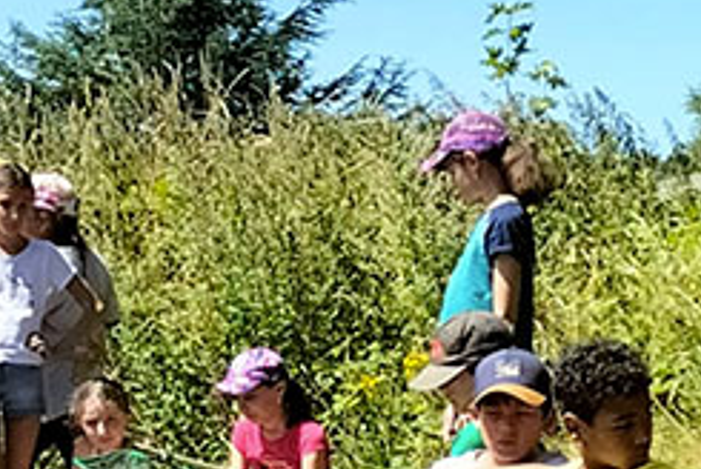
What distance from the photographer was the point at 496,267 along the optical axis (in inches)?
245

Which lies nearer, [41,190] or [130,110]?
[41,190]

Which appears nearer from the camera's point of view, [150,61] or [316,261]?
[316,261]

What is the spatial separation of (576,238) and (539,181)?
4.77 m

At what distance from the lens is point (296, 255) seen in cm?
1074

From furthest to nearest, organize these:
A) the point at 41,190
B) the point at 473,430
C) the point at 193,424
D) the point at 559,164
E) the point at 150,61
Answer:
the point at 150,61
the point at 559,164
the point at 193,424
the point at 41,190
the point at 473,430

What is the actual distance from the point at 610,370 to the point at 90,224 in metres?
7.89

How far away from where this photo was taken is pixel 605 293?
10553mm

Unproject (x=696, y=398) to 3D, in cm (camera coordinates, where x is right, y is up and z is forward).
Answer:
(144, -68, 918)

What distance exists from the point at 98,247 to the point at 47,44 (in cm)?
868

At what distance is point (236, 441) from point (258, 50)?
1341 centimetres

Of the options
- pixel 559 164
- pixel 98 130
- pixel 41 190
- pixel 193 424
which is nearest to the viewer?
pixel 41 190

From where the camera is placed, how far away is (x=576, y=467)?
4.79 meters

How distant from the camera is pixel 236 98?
18.8 metres

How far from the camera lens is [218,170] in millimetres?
11826

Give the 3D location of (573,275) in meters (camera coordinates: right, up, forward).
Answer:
(1.08, -0.20, 10.71)

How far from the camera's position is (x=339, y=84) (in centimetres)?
2079

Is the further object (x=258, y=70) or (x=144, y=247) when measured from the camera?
(x=258, y=70)

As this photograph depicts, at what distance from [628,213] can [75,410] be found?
15.1ft

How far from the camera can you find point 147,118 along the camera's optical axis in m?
13.5

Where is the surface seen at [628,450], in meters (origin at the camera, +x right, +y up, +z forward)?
(0.59, -0.46, 4.72)

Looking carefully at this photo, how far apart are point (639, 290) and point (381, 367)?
1.30 metres

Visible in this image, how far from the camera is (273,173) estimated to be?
38.2ft
